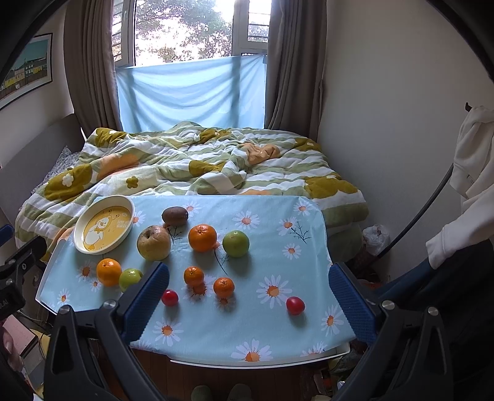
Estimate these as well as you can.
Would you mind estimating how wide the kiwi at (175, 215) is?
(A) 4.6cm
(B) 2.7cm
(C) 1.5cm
(A)
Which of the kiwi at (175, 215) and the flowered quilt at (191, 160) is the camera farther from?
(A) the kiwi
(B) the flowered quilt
(B)
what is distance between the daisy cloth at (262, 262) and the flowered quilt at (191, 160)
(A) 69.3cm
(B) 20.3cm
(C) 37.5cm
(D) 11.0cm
(A)
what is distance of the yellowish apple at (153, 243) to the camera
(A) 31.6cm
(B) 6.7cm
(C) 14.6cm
(A)
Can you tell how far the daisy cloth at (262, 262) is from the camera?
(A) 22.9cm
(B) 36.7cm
(B)
